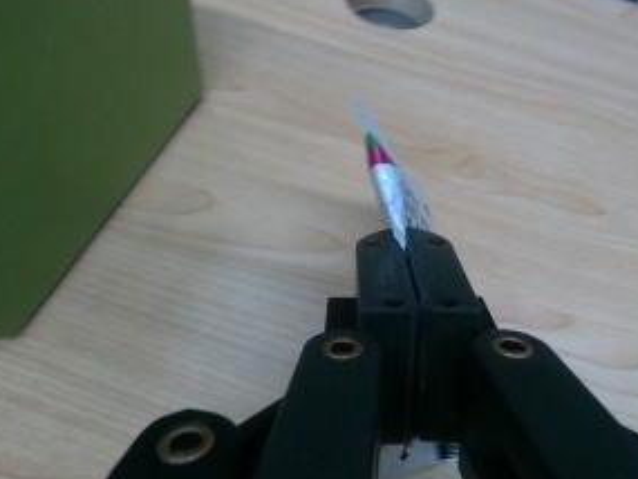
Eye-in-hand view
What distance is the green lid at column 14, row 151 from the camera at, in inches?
Estimated at 4.9 in.

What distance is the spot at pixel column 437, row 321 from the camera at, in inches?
Estimated at 3.1 in.

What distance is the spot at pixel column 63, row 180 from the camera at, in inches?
Estimated at 5.7 in.

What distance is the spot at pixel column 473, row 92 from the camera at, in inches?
Estimated at 9.1 in.

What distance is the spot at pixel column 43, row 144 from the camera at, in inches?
Estimated at 5.2 in.

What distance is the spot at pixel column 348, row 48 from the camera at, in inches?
Estimated at 9.6 in.

